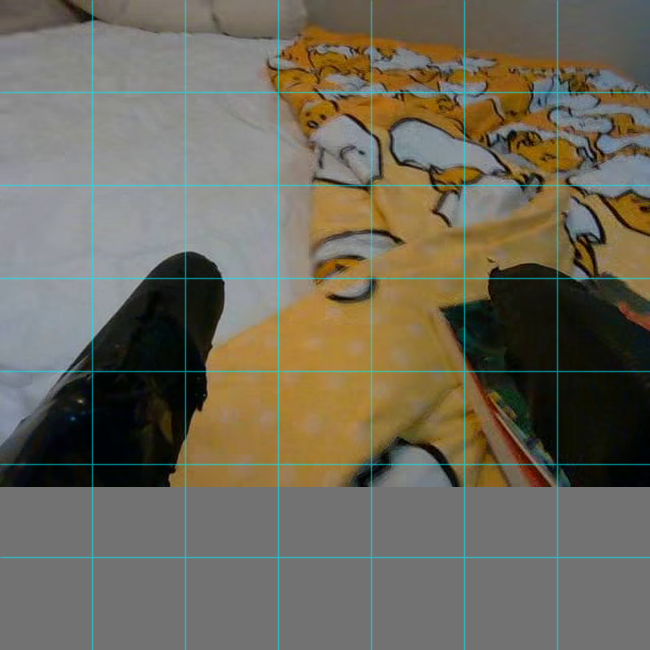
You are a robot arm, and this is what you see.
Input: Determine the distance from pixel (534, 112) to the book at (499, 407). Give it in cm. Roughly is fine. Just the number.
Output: 70
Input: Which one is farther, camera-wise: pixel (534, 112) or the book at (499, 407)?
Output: pixel (534, 112)
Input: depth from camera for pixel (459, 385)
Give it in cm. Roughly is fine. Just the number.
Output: 27
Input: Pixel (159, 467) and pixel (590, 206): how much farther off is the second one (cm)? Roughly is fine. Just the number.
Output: 41
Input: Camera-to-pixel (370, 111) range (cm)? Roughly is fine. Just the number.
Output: 51
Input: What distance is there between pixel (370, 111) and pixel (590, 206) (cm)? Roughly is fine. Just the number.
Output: 28
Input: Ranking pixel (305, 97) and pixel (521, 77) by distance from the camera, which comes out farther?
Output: pixel (521, 77)
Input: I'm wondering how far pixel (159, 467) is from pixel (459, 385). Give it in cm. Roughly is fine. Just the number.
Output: 24
